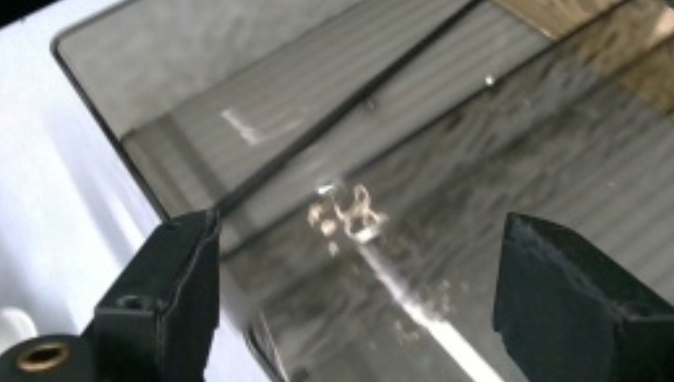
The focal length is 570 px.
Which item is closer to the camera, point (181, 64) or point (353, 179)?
point (353, 179)

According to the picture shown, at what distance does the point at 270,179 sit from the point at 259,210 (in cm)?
2.0

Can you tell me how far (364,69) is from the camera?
0.339 metres

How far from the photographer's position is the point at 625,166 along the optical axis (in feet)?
0.948

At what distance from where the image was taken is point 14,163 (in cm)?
32.1

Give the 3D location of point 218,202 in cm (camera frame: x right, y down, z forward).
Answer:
(-6.2, 0.6, 29.4)

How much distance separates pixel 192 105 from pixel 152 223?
0.081 metres

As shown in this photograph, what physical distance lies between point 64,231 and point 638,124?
0.981 ft

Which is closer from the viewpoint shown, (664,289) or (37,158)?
(664,289)

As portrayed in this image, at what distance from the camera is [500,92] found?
0.231 meters

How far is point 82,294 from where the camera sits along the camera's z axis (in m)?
0.270

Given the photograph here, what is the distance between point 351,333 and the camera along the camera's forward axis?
0.245 m

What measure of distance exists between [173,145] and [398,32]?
15.2cm

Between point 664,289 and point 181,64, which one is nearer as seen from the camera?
point 664,289

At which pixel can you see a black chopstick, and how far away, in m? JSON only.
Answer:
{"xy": [364, 92], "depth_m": 0.328}

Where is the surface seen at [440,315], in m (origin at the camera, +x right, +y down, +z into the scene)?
(0.045, 0.055, 0.250)

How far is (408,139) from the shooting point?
8.36 inches

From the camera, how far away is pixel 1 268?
28.2cm
